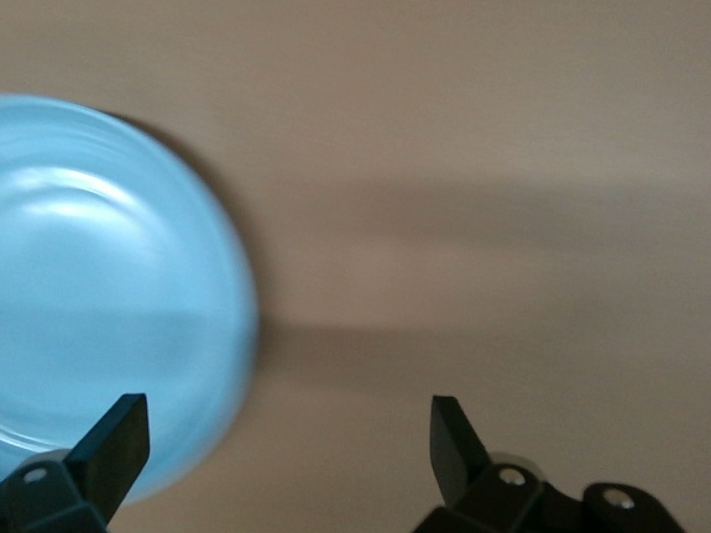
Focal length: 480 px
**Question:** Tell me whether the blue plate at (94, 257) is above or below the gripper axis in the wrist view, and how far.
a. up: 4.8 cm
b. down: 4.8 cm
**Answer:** a

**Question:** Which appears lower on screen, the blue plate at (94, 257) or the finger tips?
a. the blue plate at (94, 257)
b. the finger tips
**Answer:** b

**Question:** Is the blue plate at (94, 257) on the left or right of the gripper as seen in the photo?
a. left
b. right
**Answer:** a

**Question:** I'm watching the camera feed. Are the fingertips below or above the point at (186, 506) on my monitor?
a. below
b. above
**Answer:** b

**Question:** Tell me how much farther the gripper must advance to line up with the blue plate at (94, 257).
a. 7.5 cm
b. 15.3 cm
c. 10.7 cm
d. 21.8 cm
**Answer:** a

